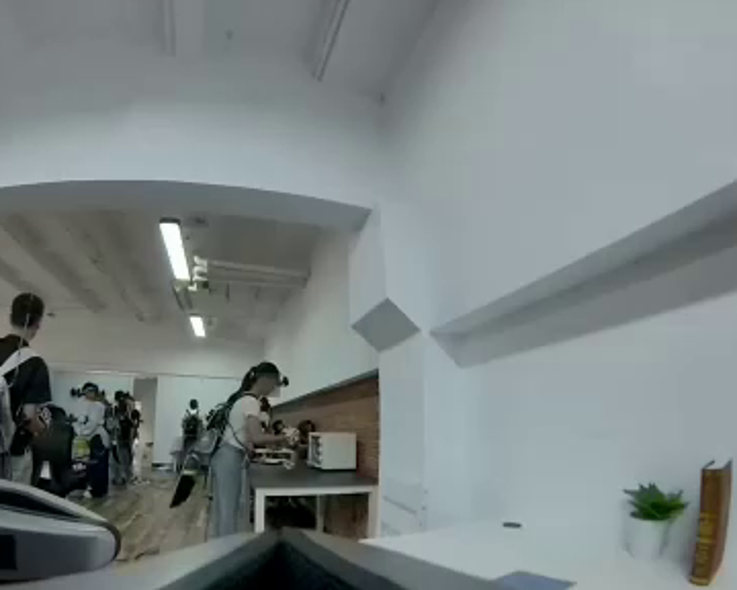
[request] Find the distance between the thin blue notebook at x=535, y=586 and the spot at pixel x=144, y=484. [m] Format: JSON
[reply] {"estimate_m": 5.15}
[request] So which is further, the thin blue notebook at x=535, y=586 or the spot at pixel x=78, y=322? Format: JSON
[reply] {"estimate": "spot at pixel x=78, y=322"}
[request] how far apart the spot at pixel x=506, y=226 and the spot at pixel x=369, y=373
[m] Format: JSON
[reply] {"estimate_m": 1.25}
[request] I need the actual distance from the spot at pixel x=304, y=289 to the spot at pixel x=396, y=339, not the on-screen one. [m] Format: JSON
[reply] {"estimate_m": 2.38}
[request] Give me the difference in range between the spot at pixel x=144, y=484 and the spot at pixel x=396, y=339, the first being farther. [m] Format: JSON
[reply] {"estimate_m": 1.72}
